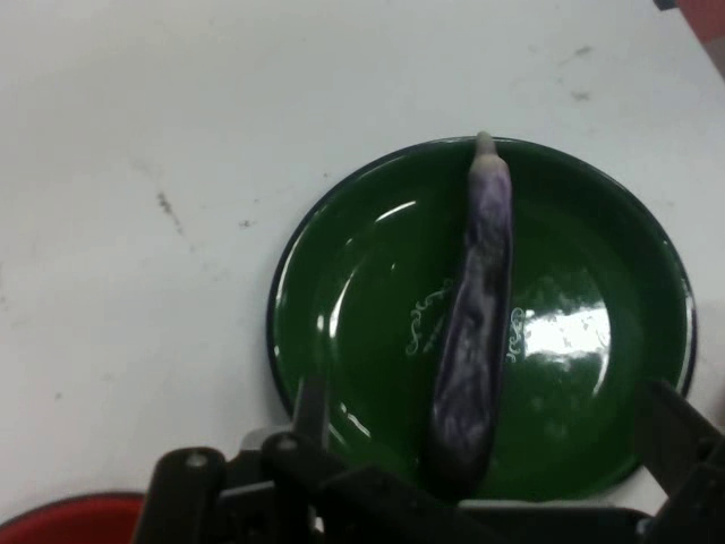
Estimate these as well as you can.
Operator: Would you mind estimating how wide the eggplant is?
Robot: 3.0 centimeters
Operator: Estimate how far from the lens the green plate is.
Robot: 38.7 centimeters
Operator: Can u tell how long the eggplant is
Robot: 18.4 centimeters
